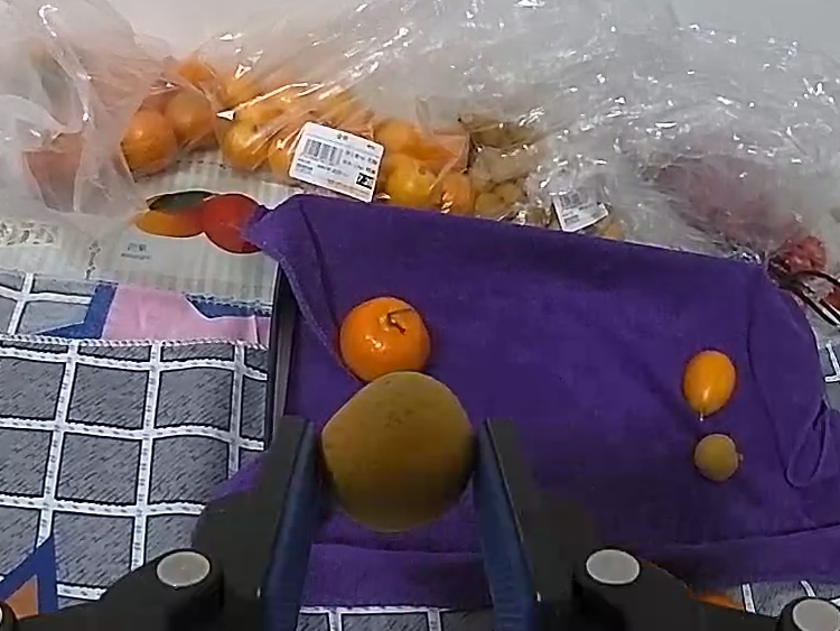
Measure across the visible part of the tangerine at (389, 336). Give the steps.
True size ~ 4.2 cm
Opposite edges: (338, 347), (427, 328)
Apparent size = sqrt((427 - 338)**2 + (347 - 328)**2) = 91 px
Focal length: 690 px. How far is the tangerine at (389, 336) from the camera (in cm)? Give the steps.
Depth = focal length * true size / apparent size = 690 * 4.2 / 91 = 31.8 cm
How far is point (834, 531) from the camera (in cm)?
28.4
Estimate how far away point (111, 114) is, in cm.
33.5
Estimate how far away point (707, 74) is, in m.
0.380
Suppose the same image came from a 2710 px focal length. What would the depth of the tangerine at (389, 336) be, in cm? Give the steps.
Depth = focal length * true size / apparent size = 2710 * 4.2 / 91 = 125.1 cm
